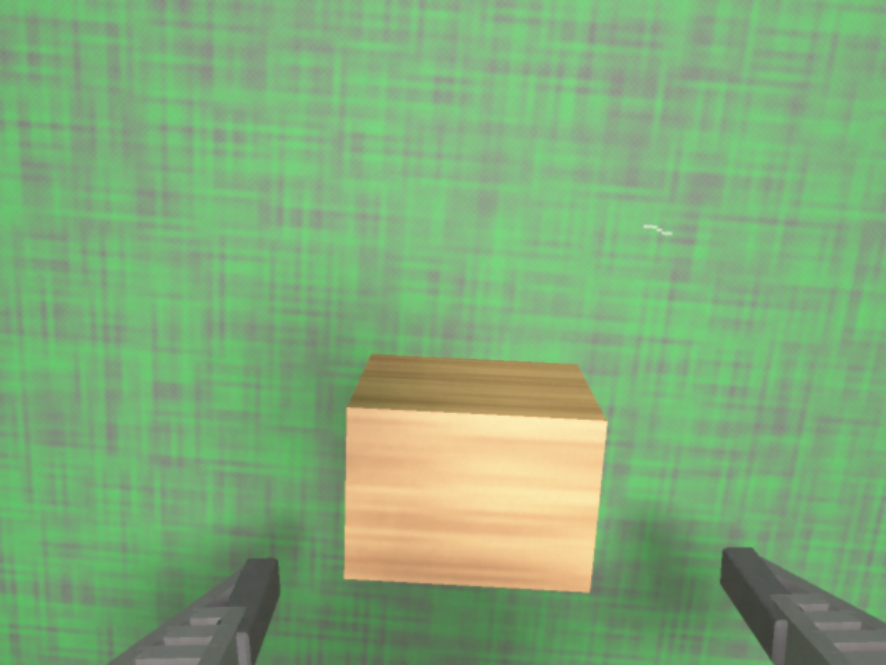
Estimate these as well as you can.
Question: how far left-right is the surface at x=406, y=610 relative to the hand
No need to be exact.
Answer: 0.02 m to the left

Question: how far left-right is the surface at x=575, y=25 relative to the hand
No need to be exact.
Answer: 0.02 m to the right

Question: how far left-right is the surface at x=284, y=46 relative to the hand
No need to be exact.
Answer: 0.05 m to the left

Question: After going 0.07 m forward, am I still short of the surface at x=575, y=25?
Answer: Nope

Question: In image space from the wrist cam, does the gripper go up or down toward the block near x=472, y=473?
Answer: Up

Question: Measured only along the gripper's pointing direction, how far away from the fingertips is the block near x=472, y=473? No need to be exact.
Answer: Approx. 0.01 m

